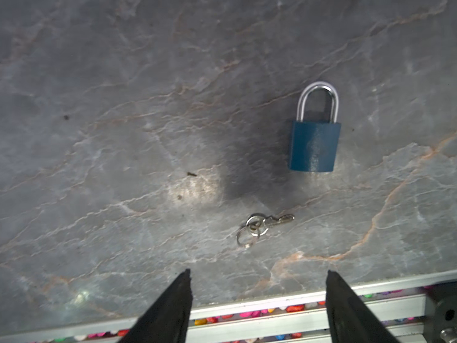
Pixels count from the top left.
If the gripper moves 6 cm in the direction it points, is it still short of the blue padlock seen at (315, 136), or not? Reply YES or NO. NO.
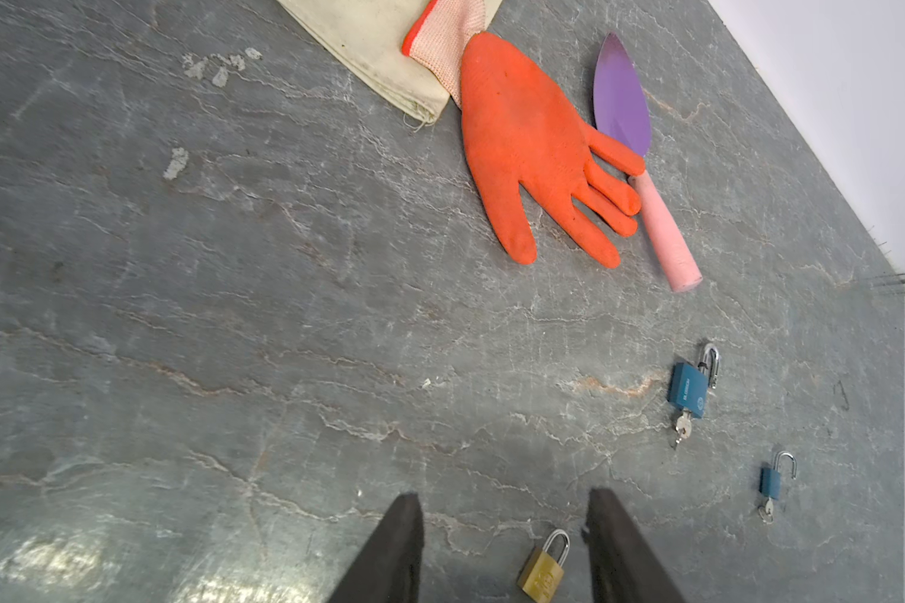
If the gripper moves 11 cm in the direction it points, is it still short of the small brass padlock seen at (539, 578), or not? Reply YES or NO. NO.
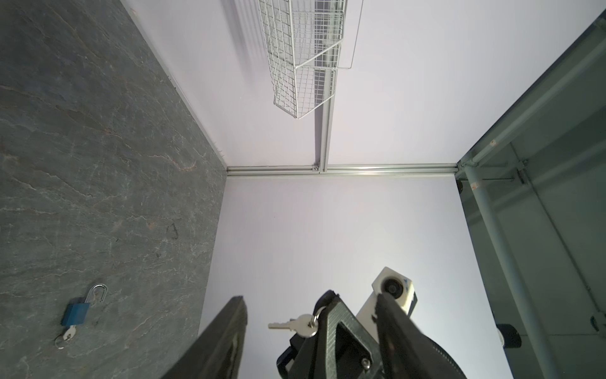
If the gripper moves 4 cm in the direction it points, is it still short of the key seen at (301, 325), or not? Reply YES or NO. NO.
